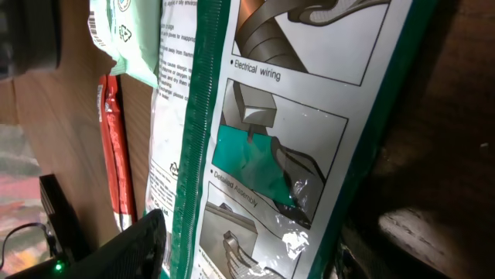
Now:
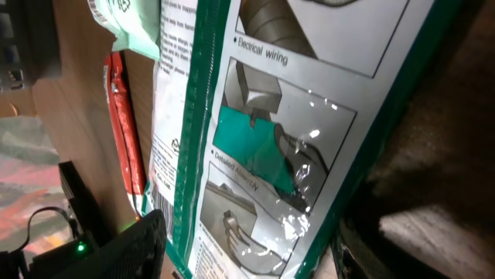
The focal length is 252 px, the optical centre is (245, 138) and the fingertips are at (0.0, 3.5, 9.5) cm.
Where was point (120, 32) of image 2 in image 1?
[119, 58]
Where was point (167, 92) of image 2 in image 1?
[165, 117]
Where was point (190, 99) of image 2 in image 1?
[189, 121]
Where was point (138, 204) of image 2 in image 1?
[124, 223]
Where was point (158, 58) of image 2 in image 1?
[157, 86]
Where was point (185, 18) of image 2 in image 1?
[184, 46]
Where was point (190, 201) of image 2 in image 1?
[189, 226]
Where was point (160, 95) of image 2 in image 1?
[158, 121]
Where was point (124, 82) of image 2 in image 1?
[118, 102]
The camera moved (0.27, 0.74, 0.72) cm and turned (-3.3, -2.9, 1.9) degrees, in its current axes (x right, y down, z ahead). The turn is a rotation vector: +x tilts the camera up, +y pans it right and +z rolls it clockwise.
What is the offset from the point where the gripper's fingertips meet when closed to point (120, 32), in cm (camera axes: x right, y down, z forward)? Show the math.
In image 1: (119, 58)
Lens distortion: small
With the camera's turn undone = (119, 58) rotated by (3.3, 2.9, -1.9) degrees = (130, 48)
Disparity in y = 48 - 32 = 16 px
Pixels from centre = 48 - 138 = -90 px
Depth = (focal length × move down - pixels from centre × move ahead) / disparity = (252 × 0.74 - (-90) × 0.72) / 16 = (186.48 - (-64.8)) / 16 = 251.28 / 16 = 15.7 cm
Right of the camera = (x - centre x) × depth / focal length = (120 - 245) × 15.7 / 252 = -7.8 cm
Down from the camera = (y - centre y) × depth / focal length = (32 - 138) × 15.7 / 252 = -6.6 cm
From the fingertips = (right, down, depth) - fingertips = (-7.8, -6.6, 15.7) - (0.0, 3.5, 9.5) = (-7.8, -10.1, 6.2) cm
Would the fingertips close on that exact spot? no
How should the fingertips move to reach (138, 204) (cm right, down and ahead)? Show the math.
In image 1: (124, 223)
Lens distortion: small
With the camera's turn undone = (124, 223) rotated by (3.3, 2.9, -1.9) degrees = (144, 209)
Disparity in x = 144 - 138 = 6 px, too small to triangulate
Depth by eye ≈ 22.9 cm
Right of the camera = (x - centre x) × depth / focal length = (138 - 245) × 22.9 / 252 = -9.7 cm
Down from the camera = (y - centre y) × depth / focal length = (204 - 138) × 22.9 / 252 = 6.0 cm
From the fingertips = (right, down, depth) - fingertips = (-9.7, 6.0, 22.9) - (0.0, 3.5, 9.5) = (-9.7, 2.5, 13.4) cm
Would the fingertips close on that exact spot? no
